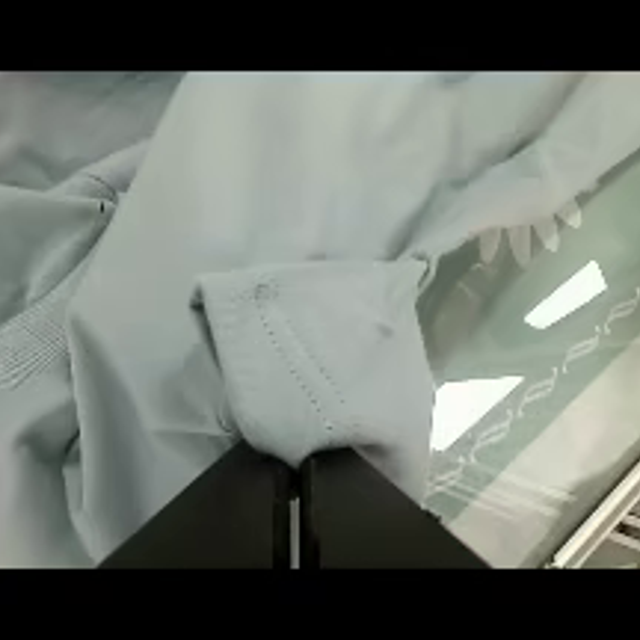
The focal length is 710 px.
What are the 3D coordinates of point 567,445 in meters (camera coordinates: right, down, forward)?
(0.124, 0.063, 0.360)

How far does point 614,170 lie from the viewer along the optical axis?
371 millimetres

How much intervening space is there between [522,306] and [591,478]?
0.329 feet

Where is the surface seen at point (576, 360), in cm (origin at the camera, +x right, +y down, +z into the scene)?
(12.9, 2.0, 36.2)

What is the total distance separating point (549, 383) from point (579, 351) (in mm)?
25

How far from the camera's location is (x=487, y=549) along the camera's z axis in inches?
13.23

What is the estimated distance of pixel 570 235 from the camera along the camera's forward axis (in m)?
0.357

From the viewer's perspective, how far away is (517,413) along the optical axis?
344 millimetres

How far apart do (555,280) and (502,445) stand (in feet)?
0.282

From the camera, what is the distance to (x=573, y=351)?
0.361 m

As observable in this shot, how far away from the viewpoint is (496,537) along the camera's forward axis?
0.338m

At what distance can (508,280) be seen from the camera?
339 millimetres

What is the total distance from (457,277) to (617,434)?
13.3cm

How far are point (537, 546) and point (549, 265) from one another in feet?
0.454

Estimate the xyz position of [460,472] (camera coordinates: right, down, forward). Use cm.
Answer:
(6.5, 7.0, 32.8)

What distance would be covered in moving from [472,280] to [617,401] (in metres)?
0.116

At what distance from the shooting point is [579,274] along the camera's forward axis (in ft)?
1.183

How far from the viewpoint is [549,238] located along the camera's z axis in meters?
0.351
